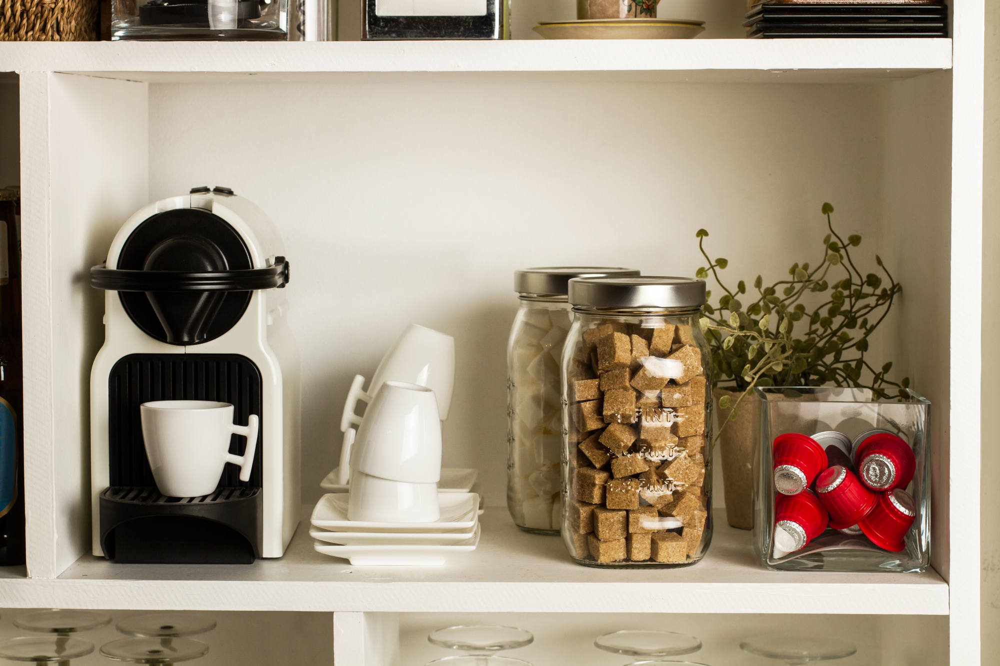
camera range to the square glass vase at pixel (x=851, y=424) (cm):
82.6
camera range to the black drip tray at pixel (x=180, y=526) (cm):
83.8
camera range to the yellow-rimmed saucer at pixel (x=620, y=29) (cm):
84.5
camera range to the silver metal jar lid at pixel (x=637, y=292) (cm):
79.5
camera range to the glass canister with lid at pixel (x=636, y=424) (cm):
80.6
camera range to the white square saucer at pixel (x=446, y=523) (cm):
83.9
